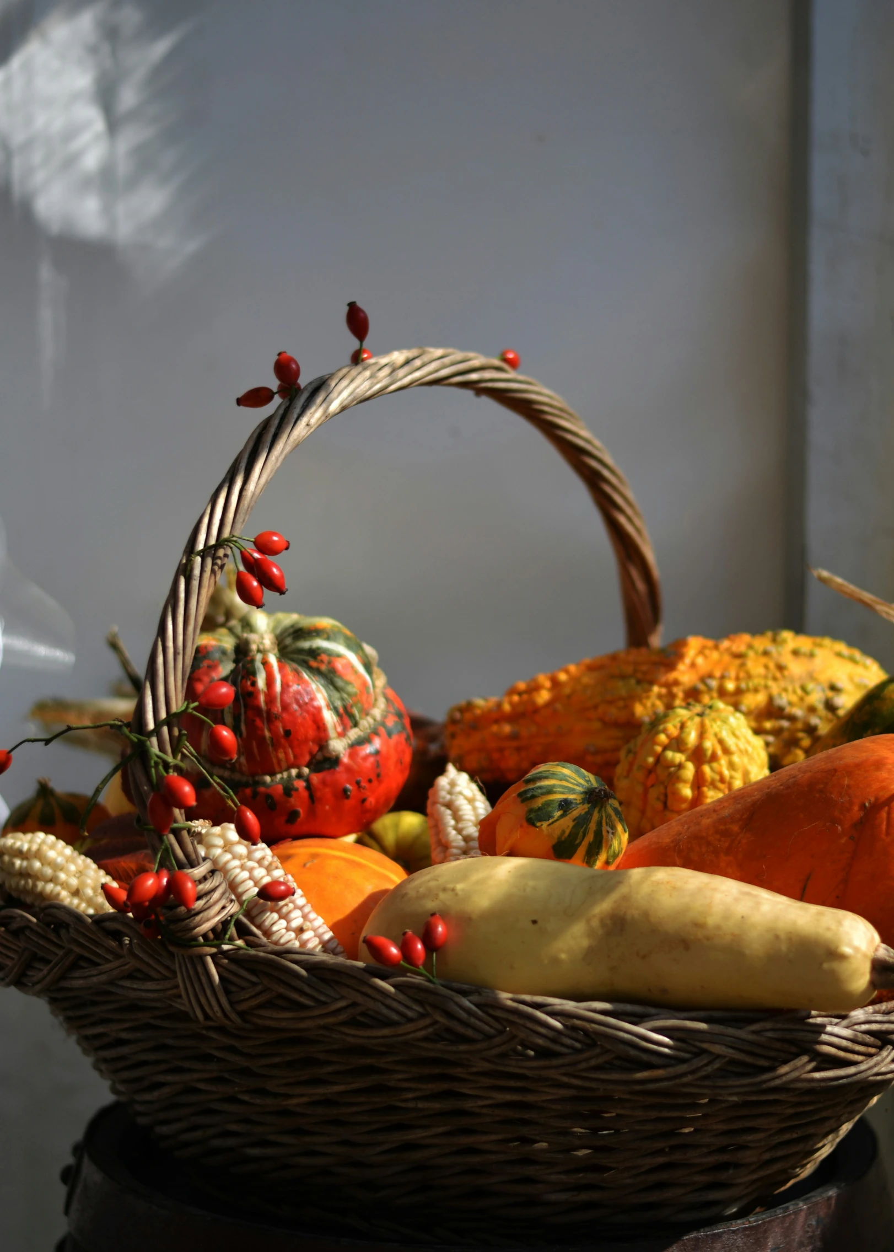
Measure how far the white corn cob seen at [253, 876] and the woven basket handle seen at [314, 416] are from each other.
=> approx. 233 millimeters
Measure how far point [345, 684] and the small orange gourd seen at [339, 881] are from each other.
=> approx. 180 millimeters
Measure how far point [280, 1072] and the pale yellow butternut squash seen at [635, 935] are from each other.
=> approx. 175 millimeters
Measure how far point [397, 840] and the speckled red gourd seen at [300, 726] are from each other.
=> approx. 119 millimeters
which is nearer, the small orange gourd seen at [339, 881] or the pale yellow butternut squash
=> the pale yellow butternut squash
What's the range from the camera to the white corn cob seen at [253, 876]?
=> approx. 683 millimeters
